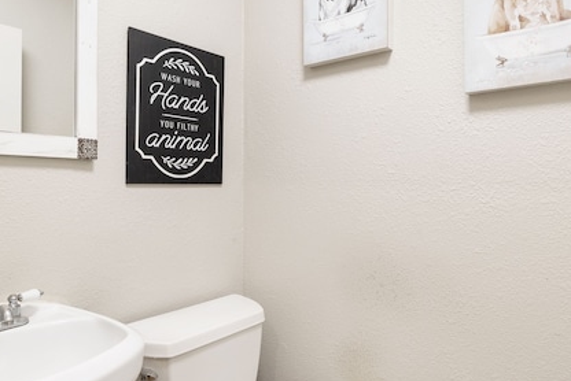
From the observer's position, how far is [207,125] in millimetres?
1500

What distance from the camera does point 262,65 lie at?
1600mm

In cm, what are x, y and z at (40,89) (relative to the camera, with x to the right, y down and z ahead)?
(-64, -26, 108)

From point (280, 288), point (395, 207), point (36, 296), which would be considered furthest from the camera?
point (280, 288)

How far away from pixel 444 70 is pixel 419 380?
35.3 inches

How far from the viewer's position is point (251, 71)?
163cm

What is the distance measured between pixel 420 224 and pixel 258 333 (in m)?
0.62

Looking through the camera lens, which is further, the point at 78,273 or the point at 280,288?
the point at 280,288

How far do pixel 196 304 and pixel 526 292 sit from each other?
991 mm

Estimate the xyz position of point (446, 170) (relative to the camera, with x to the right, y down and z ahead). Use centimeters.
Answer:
(46, -6, 121)

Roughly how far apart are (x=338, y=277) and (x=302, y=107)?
1.96 ft

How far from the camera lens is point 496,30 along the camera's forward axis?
1105 mm

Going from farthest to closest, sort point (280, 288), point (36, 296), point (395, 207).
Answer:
point (280, 288), point (395, 207), point (36, 296)

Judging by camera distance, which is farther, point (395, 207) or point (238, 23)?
point (238, 23)

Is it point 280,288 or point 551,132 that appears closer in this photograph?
point 551,132

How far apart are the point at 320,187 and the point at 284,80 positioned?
42cm

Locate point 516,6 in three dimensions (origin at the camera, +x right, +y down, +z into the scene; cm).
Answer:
(58, -47, 108)

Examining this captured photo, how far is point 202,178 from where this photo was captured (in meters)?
1.48

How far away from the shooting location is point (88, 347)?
989 mm

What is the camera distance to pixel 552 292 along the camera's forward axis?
1065 millimetres

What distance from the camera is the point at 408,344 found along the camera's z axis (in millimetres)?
1270

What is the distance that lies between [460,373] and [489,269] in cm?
30

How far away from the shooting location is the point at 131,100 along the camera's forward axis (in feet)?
4.17
